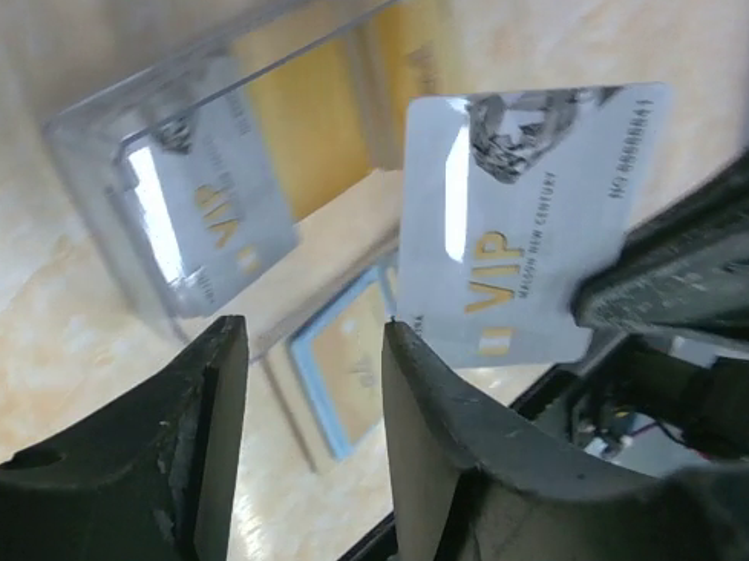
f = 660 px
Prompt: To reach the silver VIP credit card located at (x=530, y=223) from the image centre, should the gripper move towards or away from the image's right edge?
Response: Towards

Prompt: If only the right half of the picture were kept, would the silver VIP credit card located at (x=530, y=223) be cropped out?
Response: No

